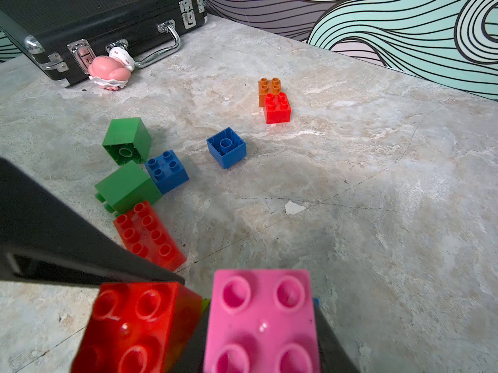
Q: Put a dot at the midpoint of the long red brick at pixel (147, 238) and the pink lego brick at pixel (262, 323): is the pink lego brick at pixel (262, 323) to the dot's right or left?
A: right
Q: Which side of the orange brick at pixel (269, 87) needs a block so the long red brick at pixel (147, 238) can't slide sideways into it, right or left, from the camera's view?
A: left
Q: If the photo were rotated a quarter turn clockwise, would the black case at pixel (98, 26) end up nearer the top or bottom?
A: top
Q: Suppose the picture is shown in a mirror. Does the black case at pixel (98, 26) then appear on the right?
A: yes
